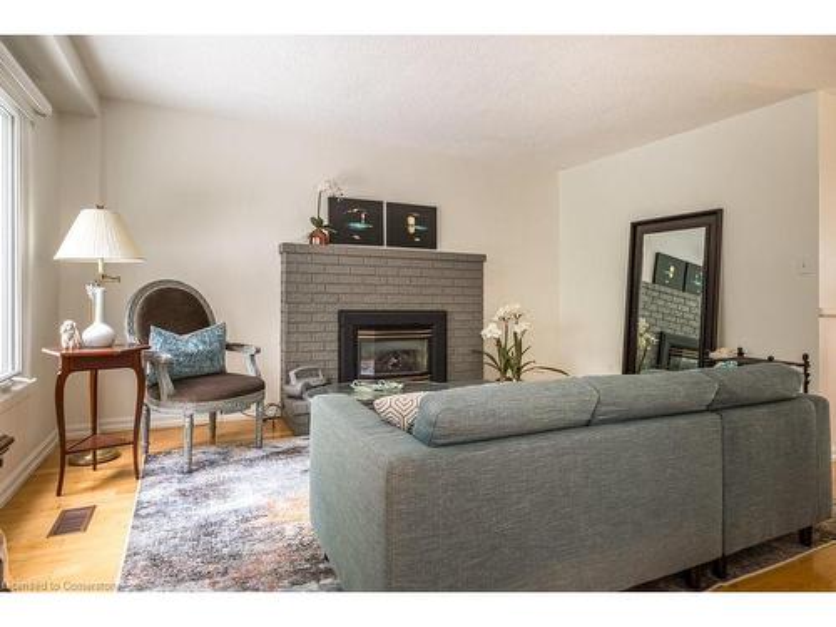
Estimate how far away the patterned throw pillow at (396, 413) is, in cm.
145.5
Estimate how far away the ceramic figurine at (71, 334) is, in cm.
254.9
